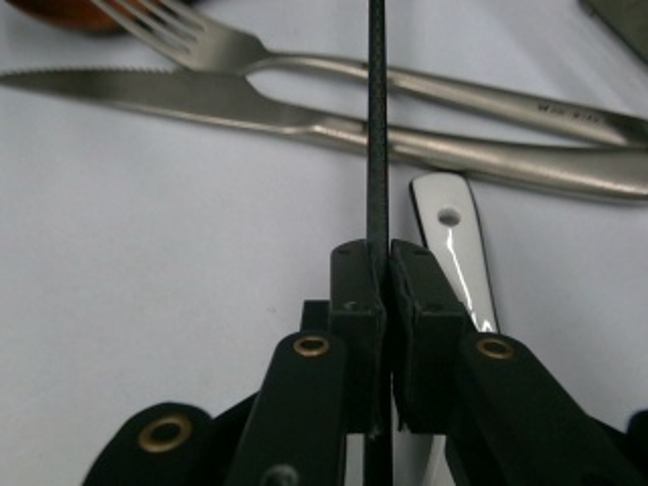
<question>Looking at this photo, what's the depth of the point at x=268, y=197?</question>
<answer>around 5.3 inches</answer>
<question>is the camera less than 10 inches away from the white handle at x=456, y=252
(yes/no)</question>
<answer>yes</answer>
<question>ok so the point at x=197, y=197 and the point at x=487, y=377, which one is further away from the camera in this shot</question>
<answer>the point at x=197, y=197</answer>
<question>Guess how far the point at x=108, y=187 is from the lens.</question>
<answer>around 5.5 inches</answer>
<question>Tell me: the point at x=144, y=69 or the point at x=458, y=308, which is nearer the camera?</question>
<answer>the point at x=458, y=308</answer>
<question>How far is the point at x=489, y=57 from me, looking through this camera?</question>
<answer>around 5.9 inches</answer>
